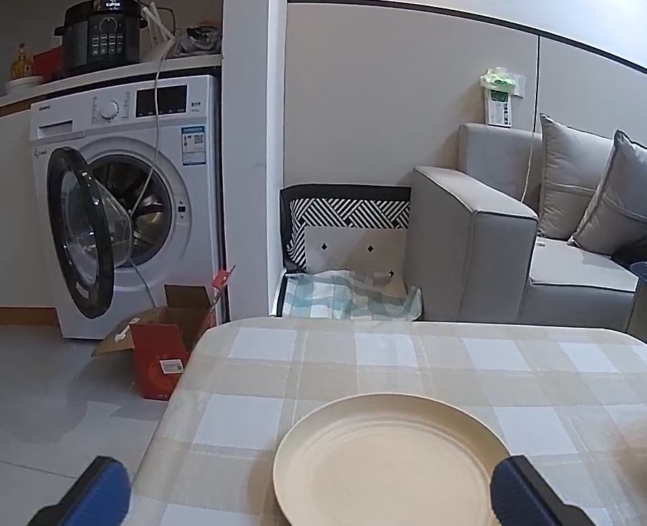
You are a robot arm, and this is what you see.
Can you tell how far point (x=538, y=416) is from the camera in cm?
around 40 cm
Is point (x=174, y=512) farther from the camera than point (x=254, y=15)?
no
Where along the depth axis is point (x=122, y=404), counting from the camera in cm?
around 104 cm
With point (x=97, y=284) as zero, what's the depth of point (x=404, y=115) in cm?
around 68 cm
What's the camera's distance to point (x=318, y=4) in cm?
around 150 cm
